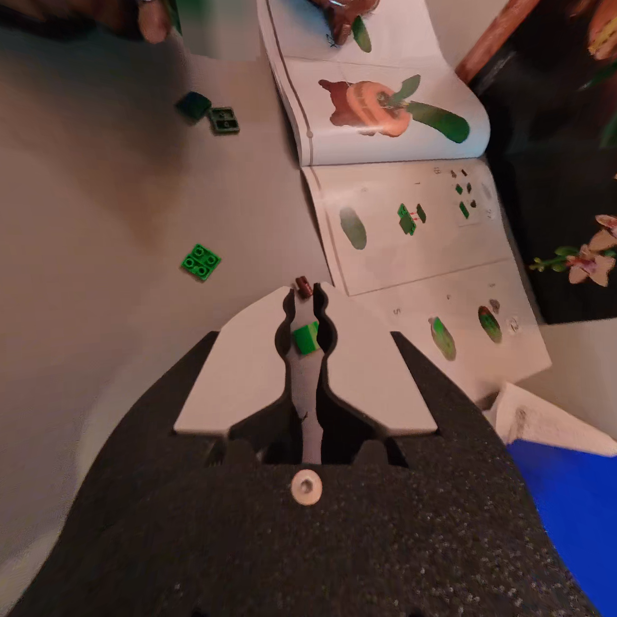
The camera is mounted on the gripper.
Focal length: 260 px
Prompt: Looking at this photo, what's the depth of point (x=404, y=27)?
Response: 0.245 metres

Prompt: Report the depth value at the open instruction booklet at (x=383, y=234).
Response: 0.195 metres

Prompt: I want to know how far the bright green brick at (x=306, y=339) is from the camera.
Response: 0.159 metres

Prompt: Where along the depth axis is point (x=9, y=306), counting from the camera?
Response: 0.125 metres

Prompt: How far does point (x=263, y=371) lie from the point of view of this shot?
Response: 0.078 metres

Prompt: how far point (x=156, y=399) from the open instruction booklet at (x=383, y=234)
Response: 0.178 metres

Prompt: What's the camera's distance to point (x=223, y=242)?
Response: 0.161 metres

